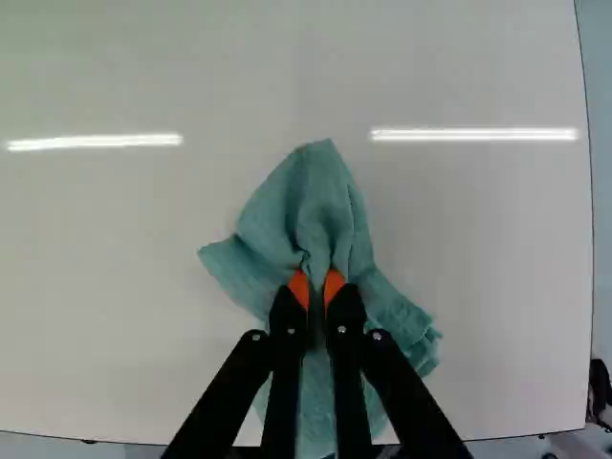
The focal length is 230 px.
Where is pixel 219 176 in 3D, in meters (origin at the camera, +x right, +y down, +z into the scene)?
(-0.086, -0.055, 0.205)

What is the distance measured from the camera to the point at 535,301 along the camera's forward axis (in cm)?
20.4

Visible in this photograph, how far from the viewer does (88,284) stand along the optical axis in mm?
199

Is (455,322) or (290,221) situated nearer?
(290,221)

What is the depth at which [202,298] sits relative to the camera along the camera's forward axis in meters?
0.206

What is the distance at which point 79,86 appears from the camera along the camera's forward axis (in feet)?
0.642

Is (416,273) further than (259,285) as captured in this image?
Yes

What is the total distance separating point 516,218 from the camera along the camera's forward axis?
0.667ft

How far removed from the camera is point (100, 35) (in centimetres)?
19.7

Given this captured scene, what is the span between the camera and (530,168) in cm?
20.3

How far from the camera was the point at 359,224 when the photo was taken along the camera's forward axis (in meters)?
0.175

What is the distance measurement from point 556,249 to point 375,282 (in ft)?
0.574

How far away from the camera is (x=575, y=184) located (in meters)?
0.203

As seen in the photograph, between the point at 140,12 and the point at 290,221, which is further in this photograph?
the point at 140,12

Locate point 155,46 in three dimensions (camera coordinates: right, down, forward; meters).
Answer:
(-0.145, -0.175, 0.202)

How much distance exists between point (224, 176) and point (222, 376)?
0.529 ft

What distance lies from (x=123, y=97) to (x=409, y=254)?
0.965ft

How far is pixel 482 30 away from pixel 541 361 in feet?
1.019

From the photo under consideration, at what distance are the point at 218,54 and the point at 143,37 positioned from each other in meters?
0.071

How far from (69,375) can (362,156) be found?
336 mm

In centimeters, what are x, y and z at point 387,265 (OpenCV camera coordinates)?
(6.5, 2.5, 20.6)
